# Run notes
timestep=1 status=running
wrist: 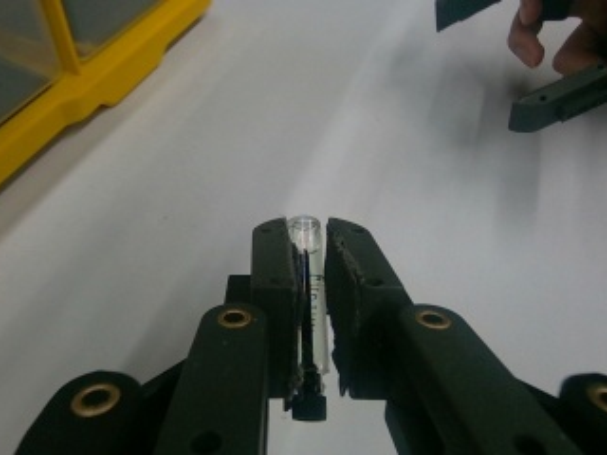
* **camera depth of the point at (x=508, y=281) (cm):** 21
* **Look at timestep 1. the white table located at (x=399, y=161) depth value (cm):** 24
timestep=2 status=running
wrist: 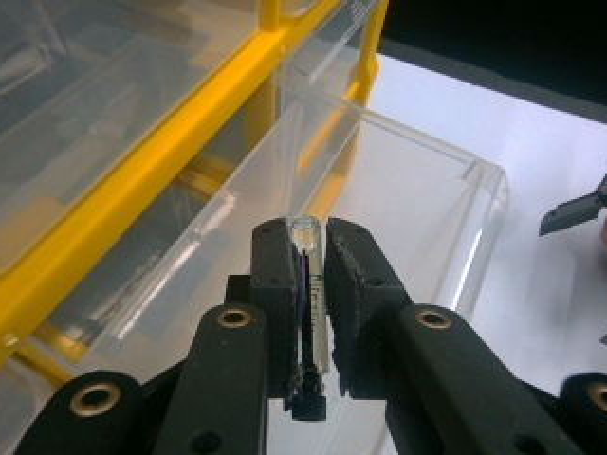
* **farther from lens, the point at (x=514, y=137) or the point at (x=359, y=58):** point at (x=514, y=137)
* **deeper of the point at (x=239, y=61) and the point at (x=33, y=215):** point at (x=239, y=61)
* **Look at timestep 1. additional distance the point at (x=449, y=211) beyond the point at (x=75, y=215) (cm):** 4
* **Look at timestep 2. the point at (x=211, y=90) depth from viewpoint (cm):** 12
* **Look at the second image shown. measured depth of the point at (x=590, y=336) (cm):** 33
